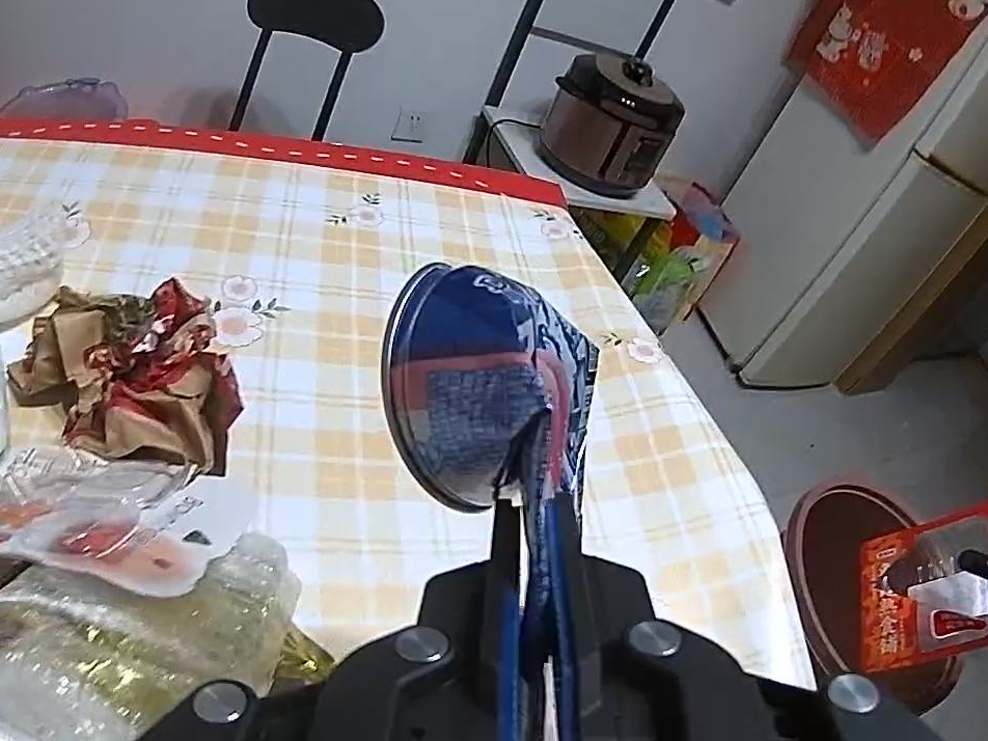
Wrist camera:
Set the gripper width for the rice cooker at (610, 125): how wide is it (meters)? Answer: Approximately 0.25 metres
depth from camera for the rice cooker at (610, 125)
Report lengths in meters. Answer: Approximately 1.22 metres
